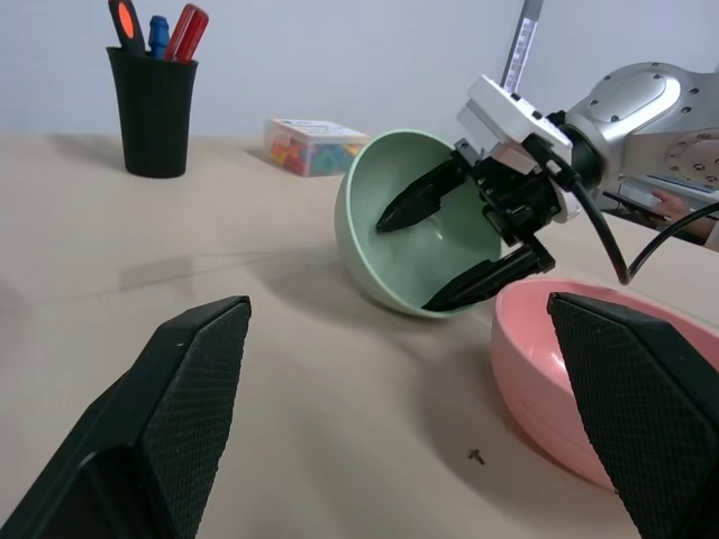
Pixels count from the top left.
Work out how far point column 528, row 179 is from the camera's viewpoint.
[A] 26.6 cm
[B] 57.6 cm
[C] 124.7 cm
A
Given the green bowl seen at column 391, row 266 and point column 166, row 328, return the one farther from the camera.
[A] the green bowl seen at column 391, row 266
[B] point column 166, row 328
A
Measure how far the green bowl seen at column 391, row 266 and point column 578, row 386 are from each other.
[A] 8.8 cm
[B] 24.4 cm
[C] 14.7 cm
B
